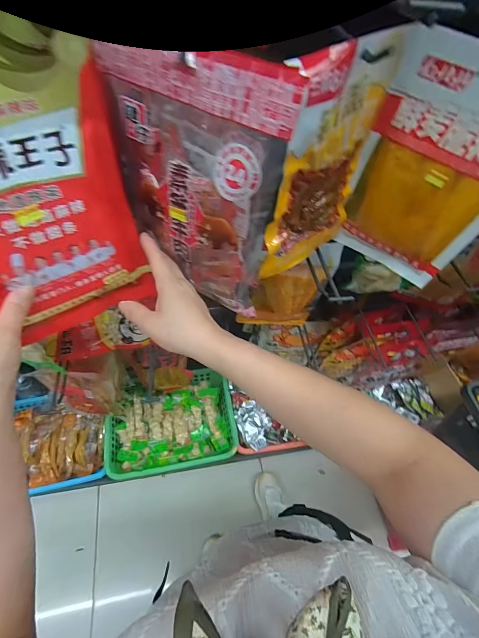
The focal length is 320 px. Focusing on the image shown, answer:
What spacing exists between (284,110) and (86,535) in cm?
129.8

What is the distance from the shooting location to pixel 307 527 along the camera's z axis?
1.302 ft

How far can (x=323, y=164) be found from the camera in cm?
33.0

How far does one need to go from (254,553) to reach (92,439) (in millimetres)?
818

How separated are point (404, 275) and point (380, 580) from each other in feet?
1.304

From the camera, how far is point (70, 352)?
663 mm

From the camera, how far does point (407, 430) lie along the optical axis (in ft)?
0.843

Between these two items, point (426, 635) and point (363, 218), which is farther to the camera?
point (363, 218)

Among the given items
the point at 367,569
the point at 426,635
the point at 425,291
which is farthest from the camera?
the point at 425,291

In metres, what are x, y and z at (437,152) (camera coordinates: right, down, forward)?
(0.220, -0.185, 0.350)

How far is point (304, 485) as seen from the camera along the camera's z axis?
1.084 meters

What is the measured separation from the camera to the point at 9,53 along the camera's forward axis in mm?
252

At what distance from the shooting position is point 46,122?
0.846 feet

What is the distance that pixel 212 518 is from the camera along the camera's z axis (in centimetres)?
116.4

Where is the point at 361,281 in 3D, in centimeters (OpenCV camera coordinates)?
(27.6, -8.4, 71.5)

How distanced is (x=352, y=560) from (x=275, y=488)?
3.427 ft

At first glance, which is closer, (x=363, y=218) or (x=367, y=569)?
(x=367, y=569)

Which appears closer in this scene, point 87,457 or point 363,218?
point 363,218

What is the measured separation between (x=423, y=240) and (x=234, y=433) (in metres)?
0.819

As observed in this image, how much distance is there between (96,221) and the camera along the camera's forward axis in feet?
1.025

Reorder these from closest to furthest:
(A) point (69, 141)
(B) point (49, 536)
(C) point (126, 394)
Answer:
(A) point (69, 141), (C) point (126, 394), (B) point (49, 536)

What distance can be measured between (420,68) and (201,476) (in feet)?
4.167

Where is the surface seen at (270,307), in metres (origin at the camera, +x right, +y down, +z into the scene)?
(0.068, -0.025, 0.701)
